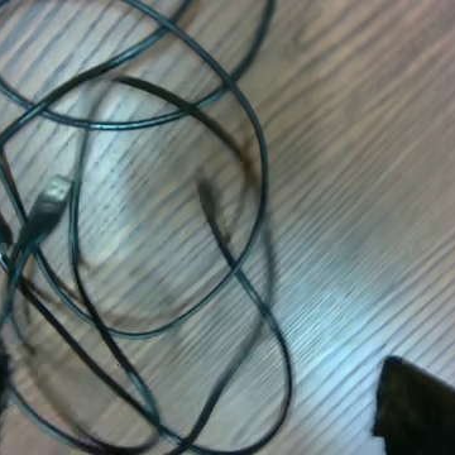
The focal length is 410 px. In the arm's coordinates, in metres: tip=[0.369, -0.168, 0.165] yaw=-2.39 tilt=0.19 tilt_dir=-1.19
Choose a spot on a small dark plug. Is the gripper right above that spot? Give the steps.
Small dark plug: at (206, 196)
Going straight down, the gripper lands at: (179, 213)
Gap right in the image ≈ 0.017 m
Gap up in the image ≈ 0.010 m
Image right, in the arm's axes = (cos(yaw), sin(yaw)) = (cos(-2.39), sin(-2.39)) = (-0.731, -0.683)
Image up, in the arm's axes = (-sin(yaw), cos(yaw)) = (0.683, -0.731)
Move = gap right * image right + gap up * image up = 0.017 * (-0.731, -0.683) + 0.010 * (0.683, -0.731) = (-0.006, -0.019) m
Target = tip + move = (0.369, -0.168) + (-0.006, -0.019) = (0.363, -0.187) m
Length of the move = sqrt((-0.006)^2 + (-0.019)^2) = 0.01992 m
Lined up (within 0.02 m)? 0.01992 < 0.02, so yes
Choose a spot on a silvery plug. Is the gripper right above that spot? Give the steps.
Silvery plug: at (52, 196)
Going straight down, the gripper lands at: (179, 213)
Gap right in the image ≈ -0.078 m
Gap up in the image ≈ 0.012 m
Image right, in the arm's axes = (cos(yaw), sin(yaw)) = (cos(-2.39), sin(-2.39)) = (-0.731, -0.683)
Image up, in the arm's axes = (-sin(yaw), cos(yaw)) = (0.683, -0.731)
Move = gap right * image right + gap up * image up = -0.078 * (-0.731, -0.683) + 0.012 * (0.683, -0.731) = (0.065, 0.045) m
Target = tip + move = (0.369, -0.168) + (0.065, 0.045) = (0.434, -0.123) m
Length of the move = sqrt(0.065^2 + 0.045^2) = 0.079 m
Lined up (within 0.02 m)? 0.079 >= 0.02, so no
